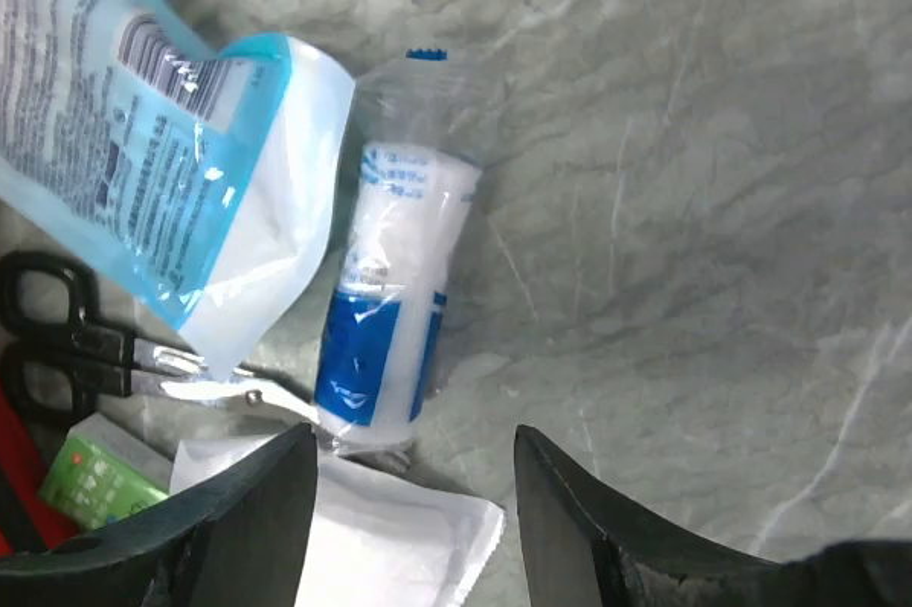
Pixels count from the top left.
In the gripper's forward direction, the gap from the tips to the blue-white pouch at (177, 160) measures 0.059 metres.
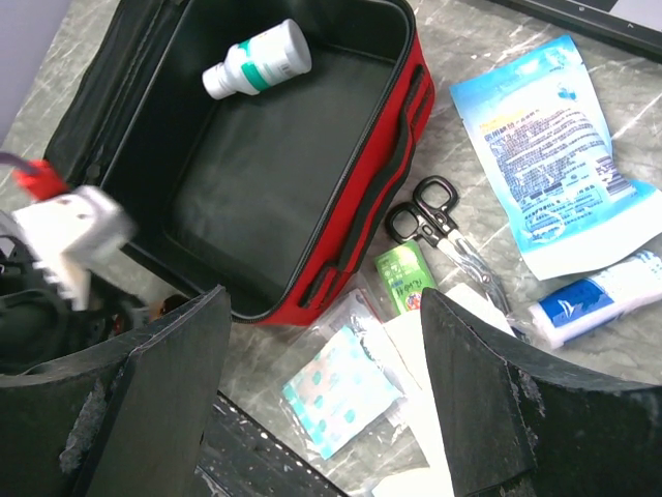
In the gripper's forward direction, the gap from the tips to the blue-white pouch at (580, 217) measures 0.108 metres.
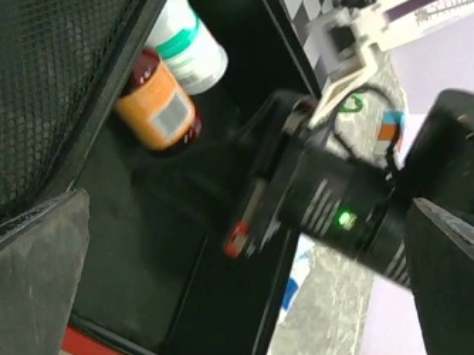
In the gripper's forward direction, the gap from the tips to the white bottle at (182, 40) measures 0.202 metres.
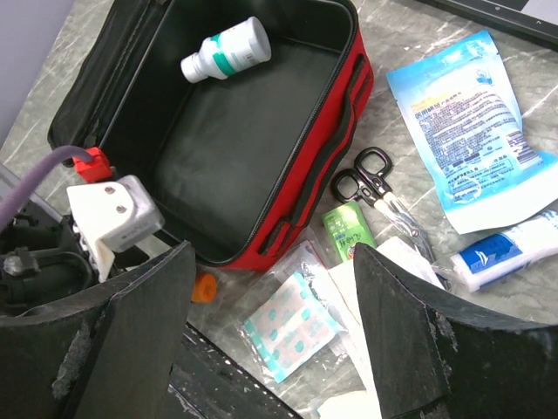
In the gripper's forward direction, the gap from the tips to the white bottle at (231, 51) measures 0.279 metres.
